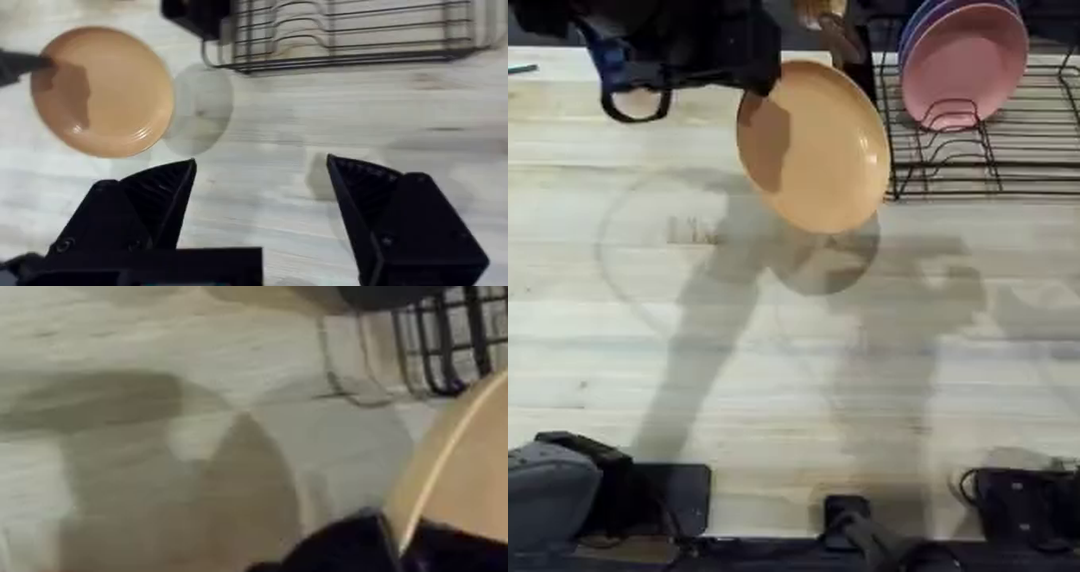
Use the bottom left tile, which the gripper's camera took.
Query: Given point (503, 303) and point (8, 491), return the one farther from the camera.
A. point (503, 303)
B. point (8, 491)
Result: A. point (503, 303)
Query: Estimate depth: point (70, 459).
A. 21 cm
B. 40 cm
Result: B. 40 cm
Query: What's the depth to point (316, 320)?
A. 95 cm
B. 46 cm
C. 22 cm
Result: B. 46 cm
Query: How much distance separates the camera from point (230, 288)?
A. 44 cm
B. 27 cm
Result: A. 44 cm
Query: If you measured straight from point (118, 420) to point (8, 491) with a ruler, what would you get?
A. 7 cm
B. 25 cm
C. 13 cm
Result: A. 7 cm
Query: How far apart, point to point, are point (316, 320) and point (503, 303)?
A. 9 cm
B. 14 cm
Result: B. 14 cm
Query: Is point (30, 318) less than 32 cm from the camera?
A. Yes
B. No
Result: B. No
